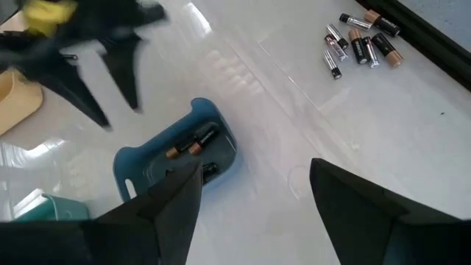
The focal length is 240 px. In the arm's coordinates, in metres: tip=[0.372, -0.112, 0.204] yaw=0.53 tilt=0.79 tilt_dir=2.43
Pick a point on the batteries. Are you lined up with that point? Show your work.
Batteries: pixel (362, 43)
Going straight down, the gripper lands at: (294, 206)
Gap right in the picture ≈ 0.106 m
Gap up in the picture ≈ 0.201 m
Picture right, in the arm's axes = (cos(yaw), sin(yaw)) = (cos(0.53), sin(0.53)) = (0.863, 0.506)
Picture up, in the arm's axes = (-sin(yaw), cos(yaw)) = (-0.506, 0.863)
Move = gap right × picture right + gap up × picture up = 0.106 × (0.863, 0.506) + 0.201 × (-0.506, 0.863) = (-0.010, 0.227) m
Target = tip + move = (0.372, -0.112) + (-0.010, 0.227) = (0.362, 0.115) m
Distance to move = √((-0.010)² + 0.227²) = 0.227 m
Lined up (within 0.02 m)? 0.227 ≥ 0.02, so no
